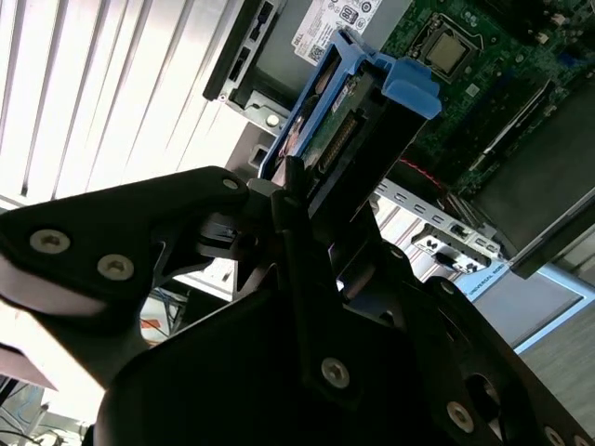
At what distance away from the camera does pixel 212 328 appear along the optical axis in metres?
0.071

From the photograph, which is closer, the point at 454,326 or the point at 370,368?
the point at 370,368

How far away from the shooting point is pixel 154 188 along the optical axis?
0.094 meters

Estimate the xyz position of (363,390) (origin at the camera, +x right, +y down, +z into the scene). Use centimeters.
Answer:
(1.2, 3.1, 6.6)

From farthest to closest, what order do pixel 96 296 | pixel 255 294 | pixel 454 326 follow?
1. pixel 454 326
2. pixel 255 294
3. pixel 96 296

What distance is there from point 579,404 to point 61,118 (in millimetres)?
3002

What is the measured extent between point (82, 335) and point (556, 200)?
0.428 metres

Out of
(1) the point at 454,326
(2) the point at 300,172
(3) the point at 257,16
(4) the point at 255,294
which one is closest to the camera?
(4) the point at 255,294

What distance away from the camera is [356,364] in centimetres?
7.0

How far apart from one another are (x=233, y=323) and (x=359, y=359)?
2.6 centimetres

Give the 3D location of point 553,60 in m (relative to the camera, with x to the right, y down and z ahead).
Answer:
(0.286, -0.179, 0.405)

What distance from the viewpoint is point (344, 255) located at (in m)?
0.136

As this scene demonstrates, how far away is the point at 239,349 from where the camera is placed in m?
0.069

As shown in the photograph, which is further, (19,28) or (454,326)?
(19,28)

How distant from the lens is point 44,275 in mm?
62

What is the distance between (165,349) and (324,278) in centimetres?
4.0

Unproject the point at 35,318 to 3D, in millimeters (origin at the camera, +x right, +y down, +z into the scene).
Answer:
(-47, 18, 65)

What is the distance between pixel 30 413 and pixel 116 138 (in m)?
2.325

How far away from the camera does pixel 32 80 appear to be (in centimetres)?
44.3

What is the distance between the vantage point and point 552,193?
376mm

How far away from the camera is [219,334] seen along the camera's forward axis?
0.231 ft

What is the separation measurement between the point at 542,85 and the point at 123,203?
412 mm

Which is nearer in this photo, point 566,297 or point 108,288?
point 108,288
